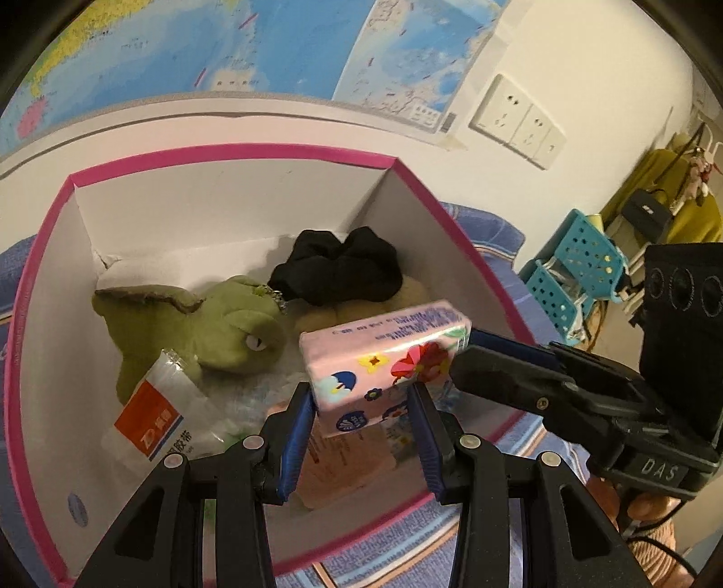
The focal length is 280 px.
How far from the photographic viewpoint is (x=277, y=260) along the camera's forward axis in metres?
0.25

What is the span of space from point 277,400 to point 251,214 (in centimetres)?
16.3

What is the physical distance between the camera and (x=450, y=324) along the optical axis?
0.11 meters

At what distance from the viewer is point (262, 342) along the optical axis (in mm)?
156

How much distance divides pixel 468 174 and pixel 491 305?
0.25 m

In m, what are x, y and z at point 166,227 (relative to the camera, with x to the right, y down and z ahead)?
(-0.167, -0.078, 0.186)

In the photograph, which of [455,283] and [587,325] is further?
[587,325]

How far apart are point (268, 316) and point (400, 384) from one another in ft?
0.29

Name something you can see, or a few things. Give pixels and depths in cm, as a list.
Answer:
- pink flowered tissue pack (384, 362): 10.6 cm
- black scrunchie (339, 267): 19.6 cm
- orange label (154, 416): 11.3 cm
- green plush dinosaur (190, 326): 13.7 cm
- open pink-rimmed white box (235, 152): 16.6 cm
- turquoise basket (574, 272): 64.2 cm

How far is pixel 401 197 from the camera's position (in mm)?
243

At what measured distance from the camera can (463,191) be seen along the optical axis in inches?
14.37

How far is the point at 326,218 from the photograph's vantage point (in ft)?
0.90

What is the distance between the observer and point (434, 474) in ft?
0.23

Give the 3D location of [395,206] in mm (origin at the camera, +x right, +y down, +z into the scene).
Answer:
(31, -108, 253)

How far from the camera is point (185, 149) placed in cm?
14.1

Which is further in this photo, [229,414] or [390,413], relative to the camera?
[229,414]

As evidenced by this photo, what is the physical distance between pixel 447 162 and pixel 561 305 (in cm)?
64.2

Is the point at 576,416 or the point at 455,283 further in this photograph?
the point at 455,283
